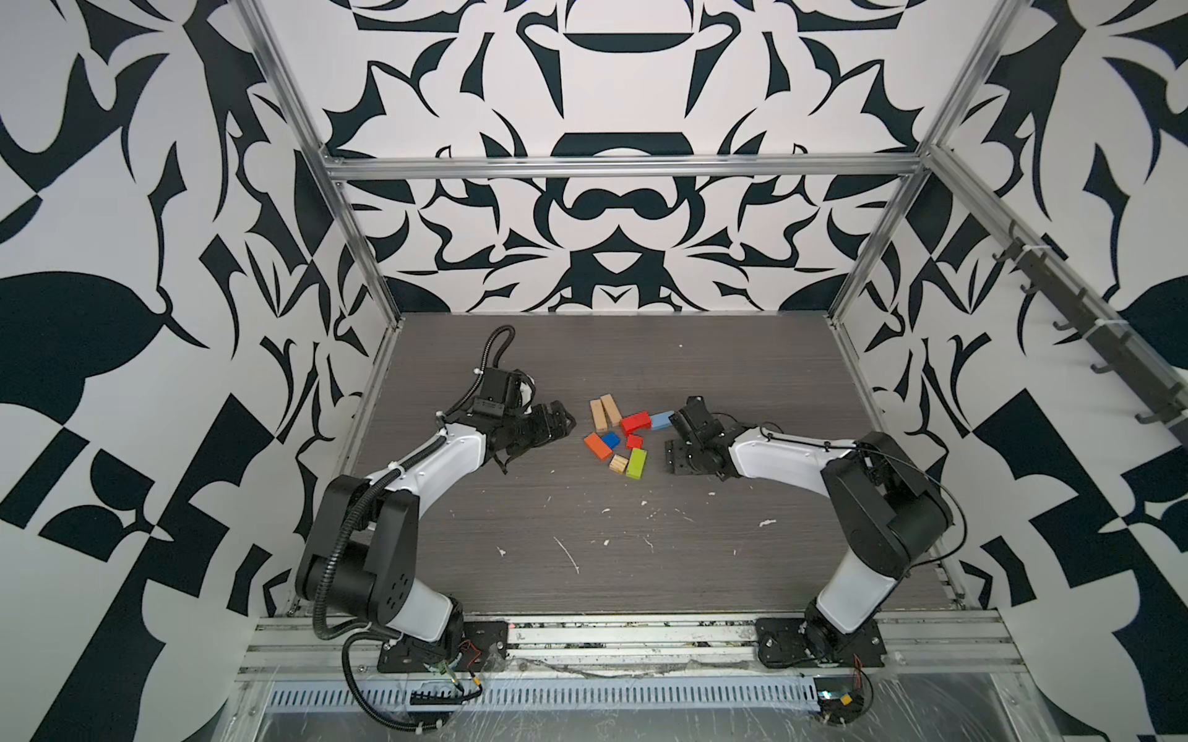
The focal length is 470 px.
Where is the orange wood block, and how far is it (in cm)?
(592, 440), 99.5 cm
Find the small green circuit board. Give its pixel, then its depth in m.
(840, 702), 0.712 m
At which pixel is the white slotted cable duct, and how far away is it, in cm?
(680, 692), 71.9 cm
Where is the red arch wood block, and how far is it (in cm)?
(637, 422), 99.9 cm
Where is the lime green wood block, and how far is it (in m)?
(637, 459), 0.956 m
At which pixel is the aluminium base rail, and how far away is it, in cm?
(544, 645), 76.3 cm
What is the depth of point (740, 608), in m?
0.793
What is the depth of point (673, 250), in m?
1.135
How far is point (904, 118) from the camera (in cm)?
90.2
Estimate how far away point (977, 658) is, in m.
0.746
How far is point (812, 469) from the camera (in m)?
0.547
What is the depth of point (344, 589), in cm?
43.8
